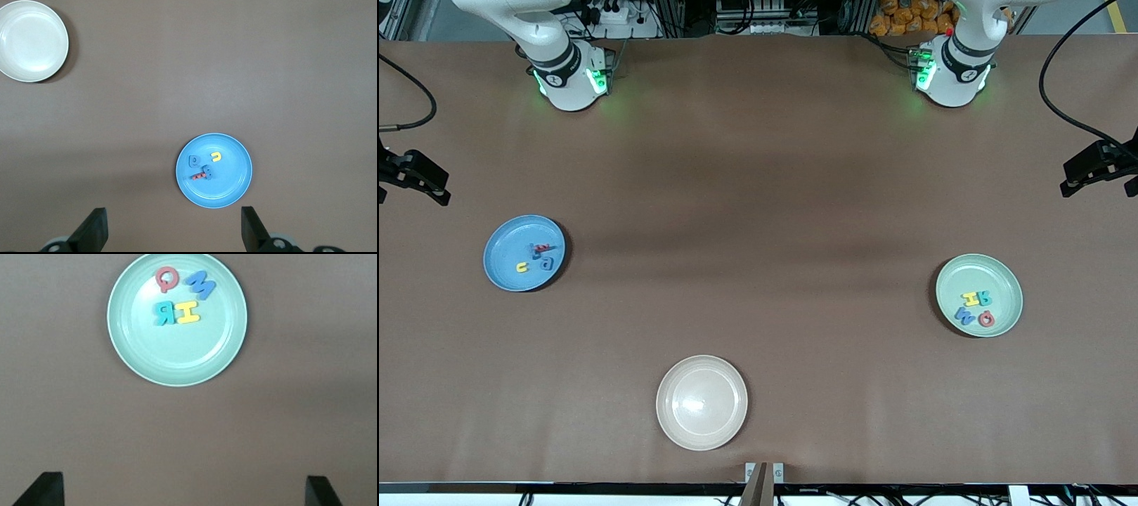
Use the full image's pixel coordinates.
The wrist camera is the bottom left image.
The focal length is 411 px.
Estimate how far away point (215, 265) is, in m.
0.584
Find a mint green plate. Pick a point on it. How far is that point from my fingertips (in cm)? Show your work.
Where the fingertips would meet: pixel (185, 495), depth ≈ 16.4 cm
Mint green plate: pixel (187, 357), depth ≈ 61.2 cm
Ahead = object depth - fingertip depth = 61.2 - 16.4 = 44.8 cm
Right of the fingertips ≈ -2.5 cm
Down from the fingertips ≈ -3.8 cm
Distance = √(ahead² + right² + down²) = √(44.8² + (-2.5)² + (-3.8)²) = 45.0 cm
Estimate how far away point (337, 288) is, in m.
0.613
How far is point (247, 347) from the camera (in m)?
0.620
